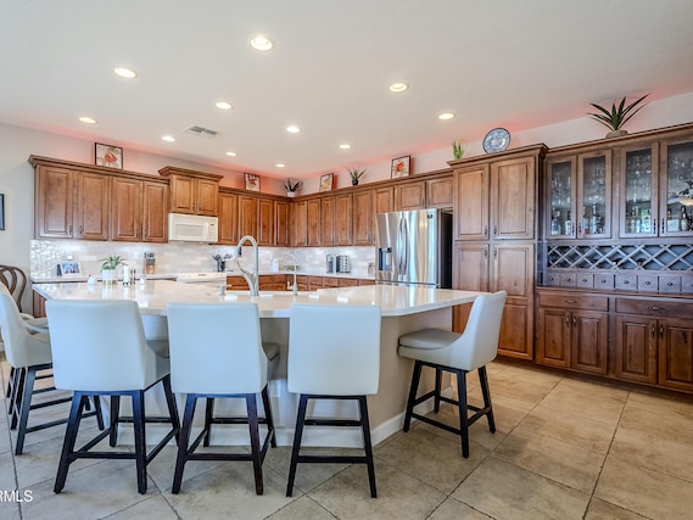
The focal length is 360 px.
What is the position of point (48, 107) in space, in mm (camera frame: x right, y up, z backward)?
(-3056, 1558, -3601)

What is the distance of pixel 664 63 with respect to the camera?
112 inches

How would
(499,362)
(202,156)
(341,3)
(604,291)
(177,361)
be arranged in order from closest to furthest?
1. (177,361)
2. (341,3)
3. (604,291)
4. (499,362)
5. (202,156)

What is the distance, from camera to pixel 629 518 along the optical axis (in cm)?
167

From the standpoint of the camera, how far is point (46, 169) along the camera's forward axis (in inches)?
167

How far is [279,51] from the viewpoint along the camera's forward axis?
8.61 ft

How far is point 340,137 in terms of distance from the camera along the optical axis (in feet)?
14.9

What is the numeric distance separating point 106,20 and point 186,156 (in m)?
3.32

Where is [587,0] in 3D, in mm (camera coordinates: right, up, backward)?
(1401, 1511, -2155)

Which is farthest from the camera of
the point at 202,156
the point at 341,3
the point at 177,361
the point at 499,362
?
the point at 202,156

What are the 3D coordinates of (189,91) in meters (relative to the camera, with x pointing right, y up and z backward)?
(-1.43, 1.53, -3.25)

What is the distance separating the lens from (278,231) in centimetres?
665

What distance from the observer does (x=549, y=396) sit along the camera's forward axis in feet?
10.3

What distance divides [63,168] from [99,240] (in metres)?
0.96

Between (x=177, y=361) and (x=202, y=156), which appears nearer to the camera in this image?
(x=177, y=361)

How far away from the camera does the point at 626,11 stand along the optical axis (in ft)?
7.36

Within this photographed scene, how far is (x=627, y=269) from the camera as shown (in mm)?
3605

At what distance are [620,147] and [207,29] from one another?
3.70m

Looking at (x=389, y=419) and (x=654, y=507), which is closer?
(x=654, y=507)

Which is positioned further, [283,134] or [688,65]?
[283,134]

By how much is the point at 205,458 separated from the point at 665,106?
15.5 feet

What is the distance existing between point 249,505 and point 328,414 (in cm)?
66

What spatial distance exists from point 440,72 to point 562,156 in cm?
179
